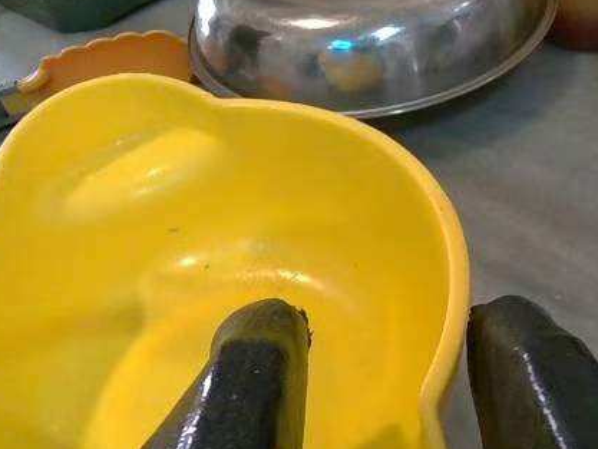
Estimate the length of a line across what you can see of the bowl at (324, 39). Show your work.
Real size ≈ 16.5 cm
Edge pixels: (190, 39), (541, 39)
Size in pixels = 541 - 190 = 351 px
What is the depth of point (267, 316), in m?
0.085
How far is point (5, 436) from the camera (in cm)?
14.6
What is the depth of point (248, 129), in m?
0.164
